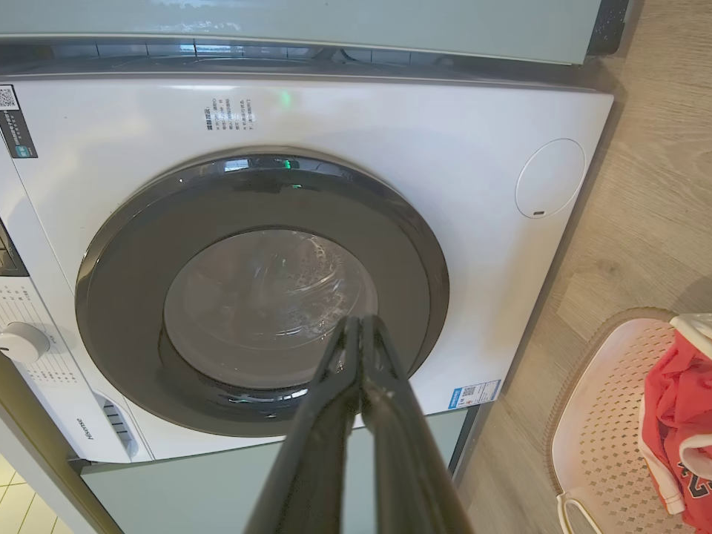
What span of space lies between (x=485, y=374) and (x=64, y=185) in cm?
71.9

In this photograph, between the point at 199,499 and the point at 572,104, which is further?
the point at 199,499

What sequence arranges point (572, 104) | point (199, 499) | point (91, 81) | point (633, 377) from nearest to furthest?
point (91, 81) < point (633, 377) < point (572, 104) < point (199, 499)

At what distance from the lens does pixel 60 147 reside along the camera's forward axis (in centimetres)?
36.0

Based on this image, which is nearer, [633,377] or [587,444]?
[633,377]

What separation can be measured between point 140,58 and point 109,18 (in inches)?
1.68

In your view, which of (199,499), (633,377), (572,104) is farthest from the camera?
(199,499)

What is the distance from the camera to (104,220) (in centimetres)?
40.3

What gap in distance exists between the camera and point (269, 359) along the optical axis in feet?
1.929

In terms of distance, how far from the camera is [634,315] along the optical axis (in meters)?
0.346

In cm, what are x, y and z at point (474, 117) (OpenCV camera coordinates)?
(14.1, -18.0, 43.5)

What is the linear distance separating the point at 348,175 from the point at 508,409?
66.1cm

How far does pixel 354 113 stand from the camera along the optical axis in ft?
1.325

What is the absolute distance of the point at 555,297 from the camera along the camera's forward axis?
63.3 cm

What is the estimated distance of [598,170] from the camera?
0.530m

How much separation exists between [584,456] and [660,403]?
0.122 meters

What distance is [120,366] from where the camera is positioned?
48.0 centimetres

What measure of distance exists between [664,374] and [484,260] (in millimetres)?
252

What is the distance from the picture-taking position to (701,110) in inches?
15.33

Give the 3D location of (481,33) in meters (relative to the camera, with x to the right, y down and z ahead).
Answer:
(0.140, -0.261, 0.400)

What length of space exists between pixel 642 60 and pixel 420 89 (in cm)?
30.7

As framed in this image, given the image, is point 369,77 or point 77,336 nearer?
point 369,77

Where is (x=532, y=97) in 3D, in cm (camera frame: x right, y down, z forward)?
(21.5, -20.7, 43.9)
